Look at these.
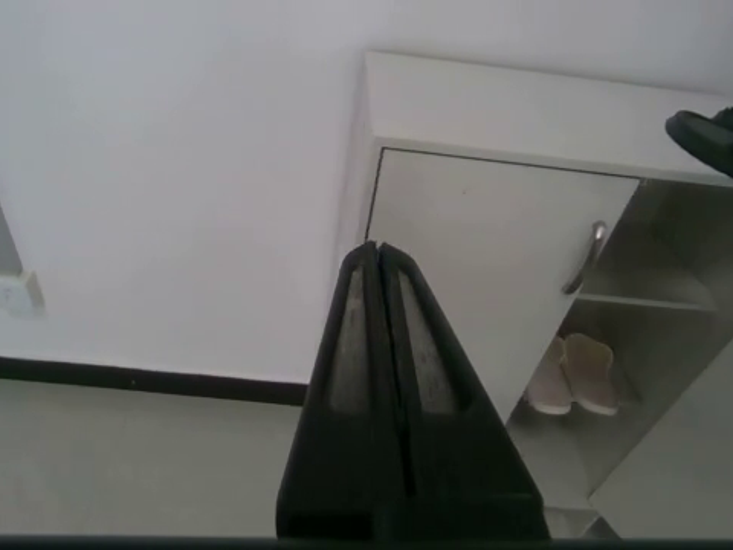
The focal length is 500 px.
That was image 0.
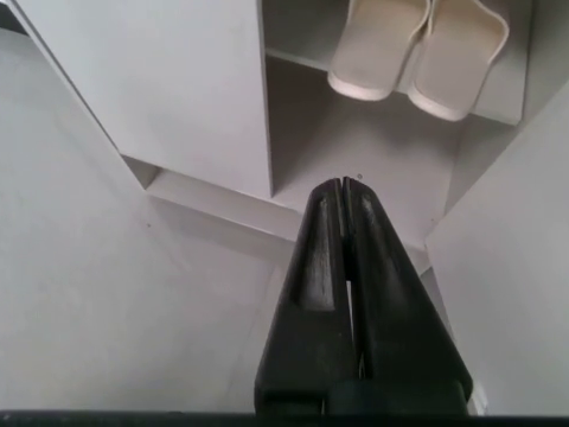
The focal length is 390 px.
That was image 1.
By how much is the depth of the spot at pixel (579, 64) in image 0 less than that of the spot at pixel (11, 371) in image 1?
134 millimetres

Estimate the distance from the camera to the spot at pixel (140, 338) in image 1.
812 millimetres

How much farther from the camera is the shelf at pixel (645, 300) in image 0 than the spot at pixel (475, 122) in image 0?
183 millimetres

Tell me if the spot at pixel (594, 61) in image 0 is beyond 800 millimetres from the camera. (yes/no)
No

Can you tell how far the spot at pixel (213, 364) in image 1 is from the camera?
788 millimetres

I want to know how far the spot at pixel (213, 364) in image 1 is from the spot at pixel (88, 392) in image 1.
240 millimetres

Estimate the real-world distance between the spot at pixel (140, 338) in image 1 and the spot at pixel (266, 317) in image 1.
256 millimetres

